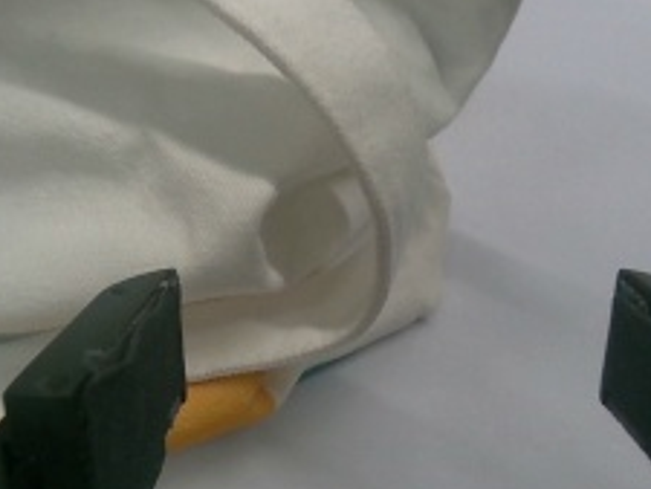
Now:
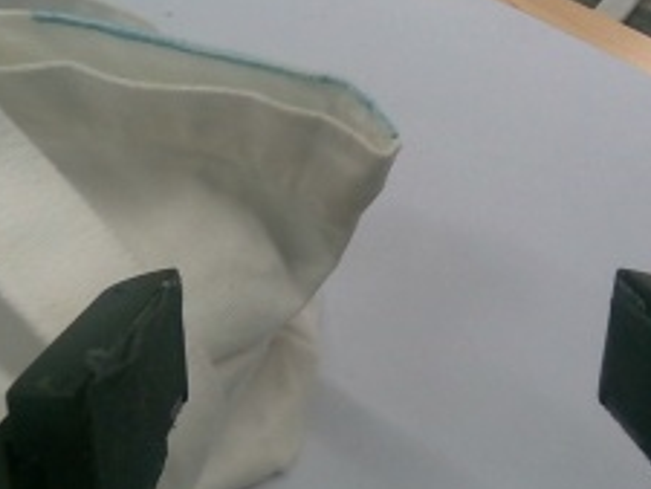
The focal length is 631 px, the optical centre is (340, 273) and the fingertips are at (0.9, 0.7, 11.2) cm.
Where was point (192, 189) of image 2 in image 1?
out of view
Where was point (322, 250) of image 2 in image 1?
[476, 48]
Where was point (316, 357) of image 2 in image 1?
[449, 197]
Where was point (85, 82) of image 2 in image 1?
out of view
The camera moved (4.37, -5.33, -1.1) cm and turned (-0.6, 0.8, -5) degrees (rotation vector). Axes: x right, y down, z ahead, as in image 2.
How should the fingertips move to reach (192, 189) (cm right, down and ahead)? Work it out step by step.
Same point in image 1: out of view, so can't triangulate
Estimated depth ≈ 16.2 cm
Right of the camera = (x - centre x) * depth / focal length = (192 - 340) * 16.2 / 631 = -3.8 cm
Down from the camera = (y - centre y) * depth / focal length = (189 - 273) * 16.2 / 631 = -2.2 cm
From the fingertips = (right, down, depth) - fingertips = (-3.8, -2.2, 16.2) - (0.9, 0.7, 11.2) = (-4.7, -2.9, 5.0) cm
Would the fingertips close on that exact spot? no
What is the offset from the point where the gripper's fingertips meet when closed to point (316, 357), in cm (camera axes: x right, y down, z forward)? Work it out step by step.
Same point in image 1: (449, 197)
Lens distortion: small
Without the rotation = (449, 197) rotated by (0.6, -0.8, 5) degrees = (447, 200)
Disparity in y = 200 - 357 = -157 px
Pixels from centre = 200 - 273 = -73 px
Depth = (focal length * move down - pixels from centre * move ahead) / disparity = (631 * (-5.33) - (-73) * (-1.1)) / (-157) = (-3363.23 - 80.3) / (-157) = -3443.53 / (-157) = 21.9 cm
Right of the camera = (x - centre x) * depth / focal length = (316 - 340) * 21.9 / 631 = -0.8 cm
Down from the camera = (y - centre y) * depth / focal length = (357 - 273) * 21.9 / 631 = 2.9 cm
From the fingertips = (right, down, depth) - fingertips = (-0.8, 2.9, 21.9) - (0.9, 0.7, 11.2) = (-1.7, 2.2, 10.7) cm
Would the fingertips close on that exact spot? no
